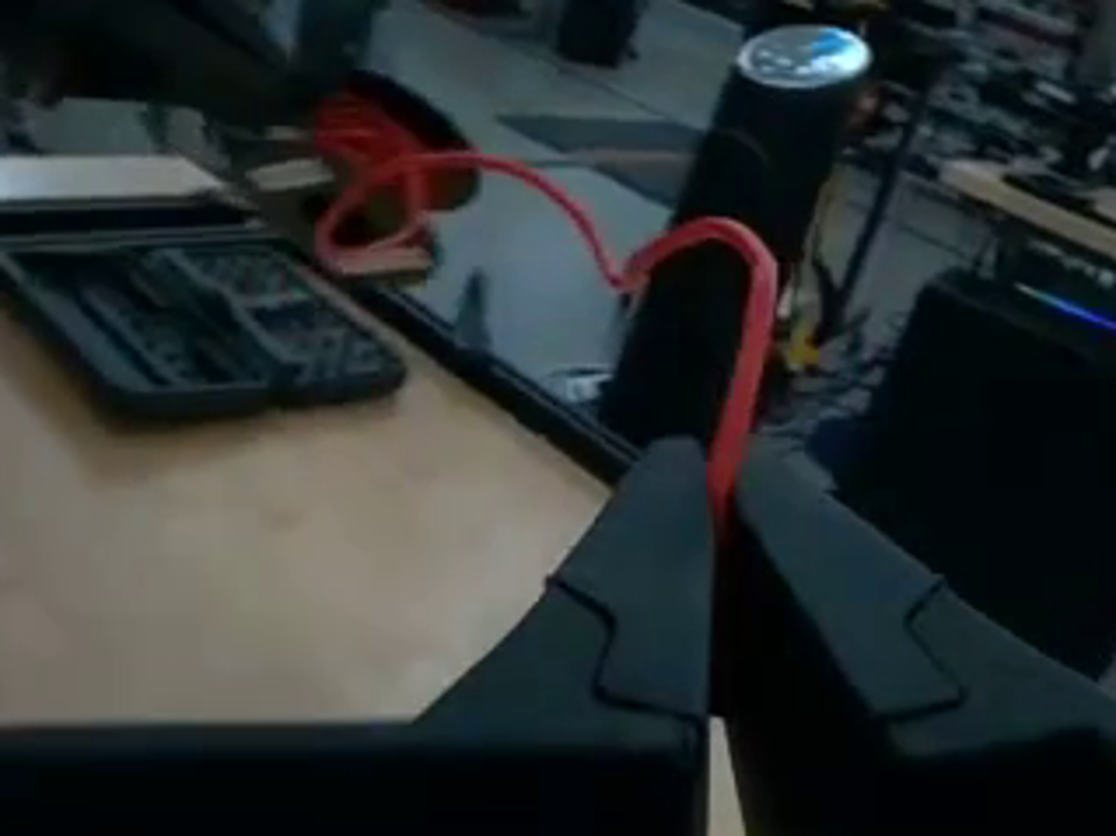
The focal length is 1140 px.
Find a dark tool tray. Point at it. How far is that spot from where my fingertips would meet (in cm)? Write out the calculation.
Where the fingertips would meet: pixel (717, 479), depth ~ 10.9 cm
Dark tool tray: pixel (194, 330), depth ~ 62.2 cm
Forward = object depth - fingertip depth = 62.2 - 10.9 = 51.3 cm
Right of the fingertips ~ -23.7 cm
Down from the fingertips ~ 0.6 cm
Total distance = sqrt(forward**2 + right**2 + down**2) = sqrt(51.3**2 + (-23.7)**2 + 0.6**2) = 56.5 cm
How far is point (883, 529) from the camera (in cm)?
227.7
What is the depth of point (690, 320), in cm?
115.1
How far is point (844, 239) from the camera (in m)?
3.112
